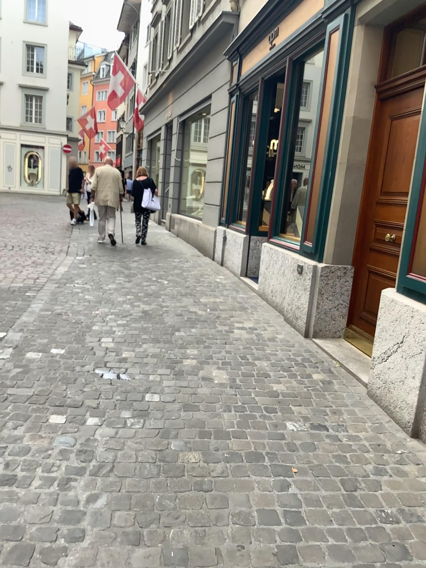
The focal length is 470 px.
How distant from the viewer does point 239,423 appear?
2656 millimetres

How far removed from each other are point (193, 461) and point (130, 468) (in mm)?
294

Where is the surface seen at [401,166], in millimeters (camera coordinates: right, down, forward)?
(1426, -838, 3572)

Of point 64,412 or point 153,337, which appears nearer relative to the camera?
point 64,412

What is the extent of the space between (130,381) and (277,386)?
0.98m

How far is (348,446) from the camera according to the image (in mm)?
2500

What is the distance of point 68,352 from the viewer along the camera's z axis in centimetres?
346

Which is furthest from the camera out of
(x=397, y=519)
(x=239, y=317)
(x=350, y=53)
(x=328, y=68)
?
(x=239, y=317)

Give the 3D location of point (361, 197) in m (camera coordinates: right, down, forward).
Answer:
(1.27, -0.68, 4.04)

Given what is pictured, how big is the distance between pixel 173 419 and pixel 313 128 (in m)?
3.01

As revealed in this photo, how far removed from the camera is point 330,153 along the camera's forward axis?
13.5 ft

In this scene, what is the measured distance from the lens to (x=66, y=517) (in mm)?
1842

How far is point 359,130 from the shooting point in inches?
156

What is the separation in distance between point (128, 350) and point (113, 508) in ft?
5.75

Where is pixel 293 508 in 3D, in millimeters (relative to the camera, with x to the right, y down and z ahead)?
(338, 965, 1989)

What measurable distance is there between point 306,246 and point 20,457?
3053 millimetres

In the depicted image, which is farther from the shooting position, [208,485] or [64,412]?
[64,412]

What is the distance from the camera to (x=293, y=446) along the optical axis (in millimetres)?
2465

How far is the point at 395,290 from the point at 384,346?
14.1 inches

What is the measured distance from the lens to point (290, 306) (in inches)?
185

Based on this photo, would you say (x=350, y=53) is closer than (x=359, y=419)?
No

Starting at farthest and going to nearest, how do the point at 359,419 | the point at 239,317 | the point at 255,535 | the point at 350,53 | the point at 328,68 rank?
the point at 239,317 → the point at 328,68 → the point at 350,53 → the point at 359,419 → the point at 255,535

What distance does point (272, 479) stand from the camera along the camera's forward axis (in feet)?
7.11
